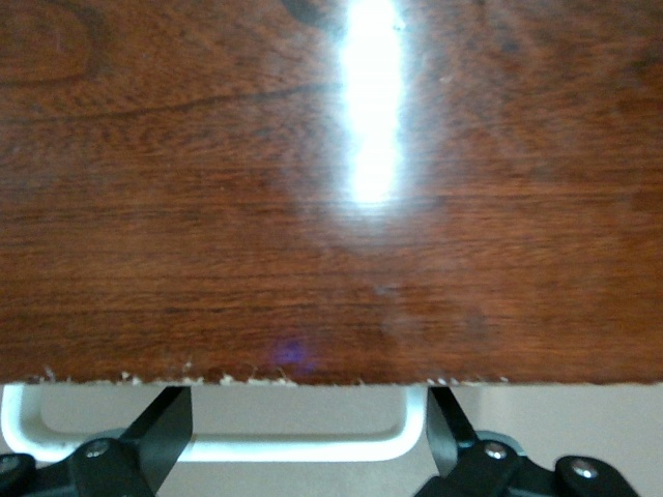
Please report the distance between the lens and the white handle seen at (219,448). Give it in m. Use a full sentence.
Relative to the camera, the white handle seen at (219,448) sits at a depth of 0.160 m.

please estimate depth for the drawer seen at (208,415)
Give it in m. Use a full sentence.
In camera coordinates, the drawer seen at (208,415) has a depth of 0.189 m.

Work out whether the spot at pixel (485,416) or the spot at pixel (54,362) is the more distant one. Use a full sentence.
When the spot at pixel (485,416) and the spot at pixel (54,362) are compared by camera distance, the farther is the spot at pixel (485,416).

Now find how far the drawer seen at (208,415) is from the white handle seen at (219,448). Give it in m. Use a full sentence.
The drawer seen at (208,415) lies at a distance from the white handle seen at (219,448) of about 0.032 m.

